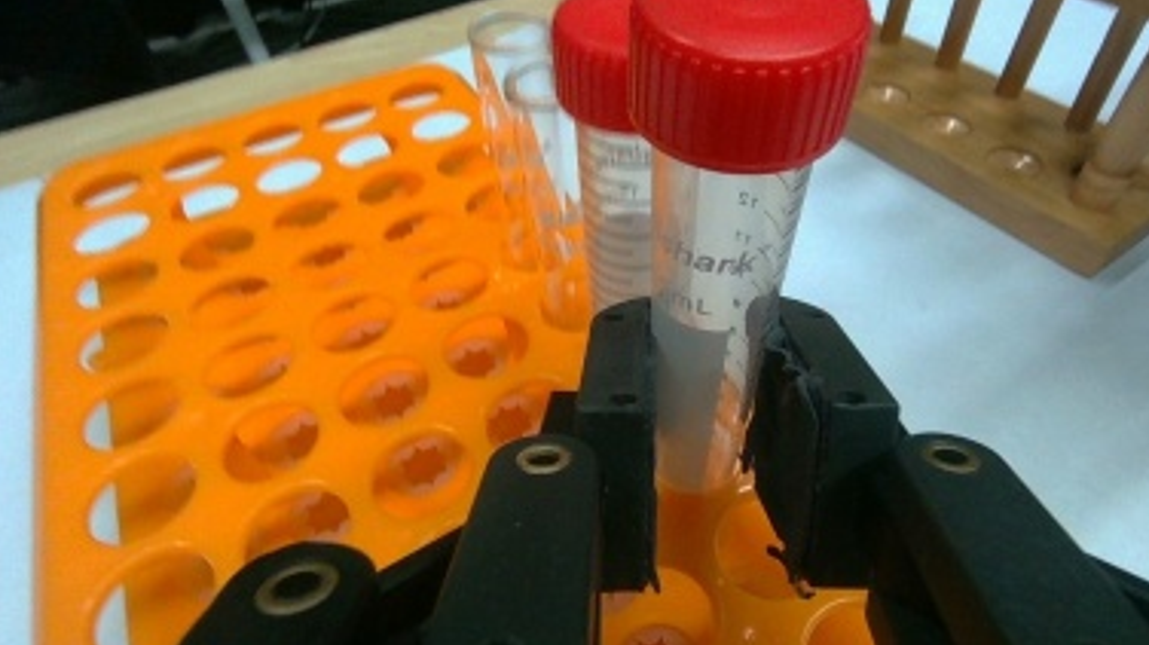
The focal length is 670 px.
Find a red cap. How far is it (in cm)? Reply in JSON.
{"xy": [750, 35], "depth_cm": 4.7}
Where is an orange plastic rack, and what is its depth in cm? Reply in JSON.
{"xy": [304, 353], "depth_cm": 14.1}
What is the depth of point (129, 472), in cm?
12.3
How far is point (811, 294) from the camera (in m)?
0.218
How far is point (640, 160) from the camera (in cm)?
8.5
